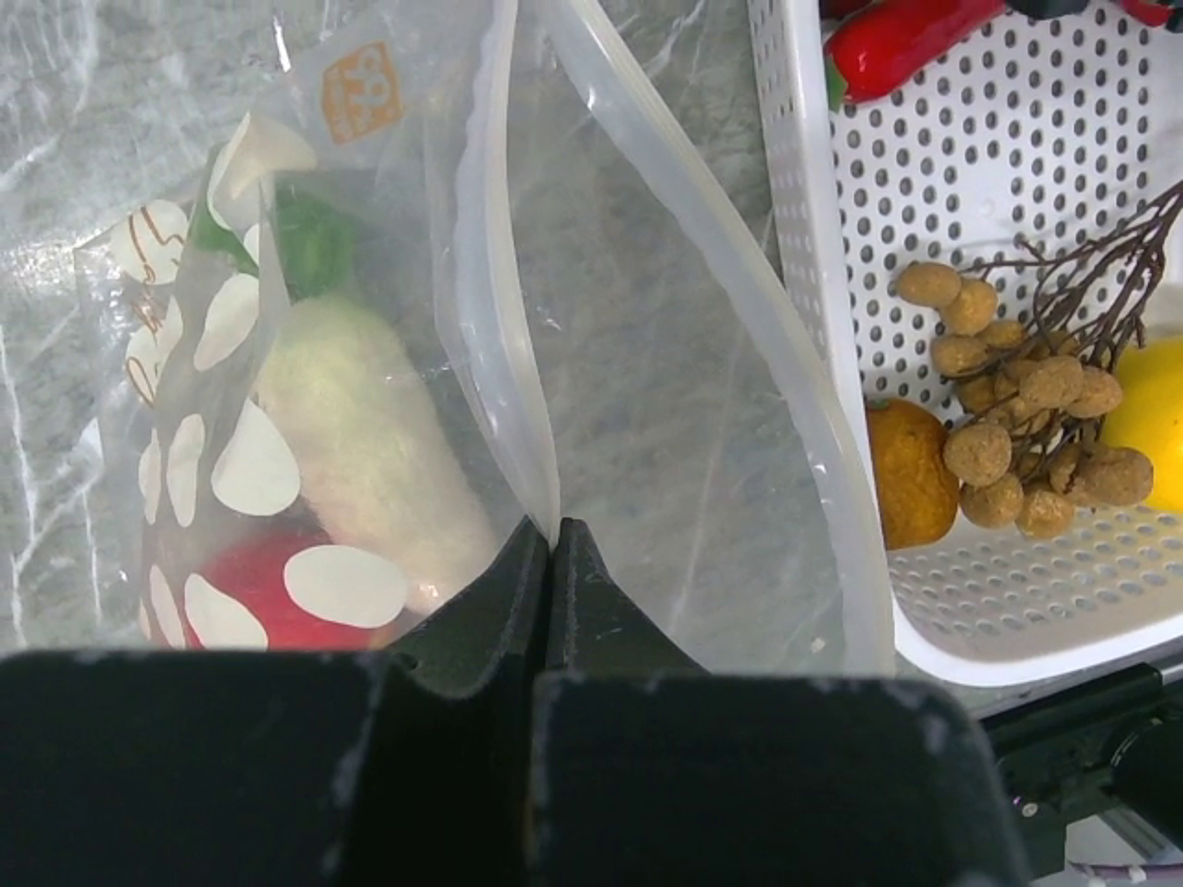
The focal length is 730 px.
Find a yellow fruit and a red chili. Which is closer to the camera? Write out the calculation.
Yellow fruit: at (917, 490), depth ≈ 29.7 cm
Red chili: at (893, 37), depth ≈ 26.1 cm
Compare the depths: 26.1 < 29.7
Closer: red chili
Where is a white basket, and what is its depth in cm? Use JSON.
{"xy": [1045, 124], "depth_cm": 31.0}
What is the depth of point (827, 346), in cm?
23.2
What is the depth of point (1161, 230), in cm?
29.5
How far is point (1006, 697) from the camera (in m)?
0.41
